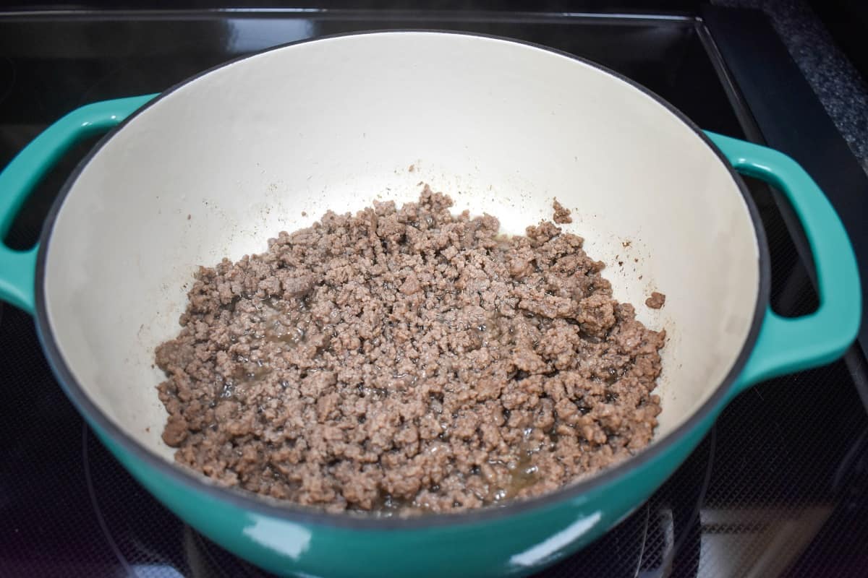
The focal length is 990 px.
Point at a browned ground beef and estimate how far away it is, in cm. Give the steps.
Position in the image: (409, 363)
Edges: (160, 366), (660, 360)
Size in the image = sqrt((660 - 160)**2 + (366 - 360)**2) = 500 px
True size ~ 22.6 cm
Depth = focal length * true size / size in the image = 990 * 22.6 / 500 = 44.7 cm
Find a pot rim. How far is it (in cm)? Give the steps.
Position in the image: (390, 522)
Edges: (51, 366), (759, 325)
Size in the image = sqrt((759 - 51)**2 + (366 - 325)**2) = 709 px
True size ~ 22.7 cm
Depth = focal length * true size / size in the image = 990 * 22.7 / 709 = 31.7 cm
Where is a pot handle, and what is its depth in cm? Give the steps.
Position in the image: (828, 261)
Edges: (781, 152), (815, 365)
Size in the image = sqrt((815 - 781)**2 + (365 - 152)**2) = 216 px
True size ~ 7.9 cm
Depth = focal length * true size / size in the image = 990 * 7.9 / 216 = 36.2 cm
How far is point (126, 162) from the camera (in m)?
0.430
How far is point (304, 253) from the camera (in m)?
0.504
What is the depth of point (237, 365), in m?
0.452
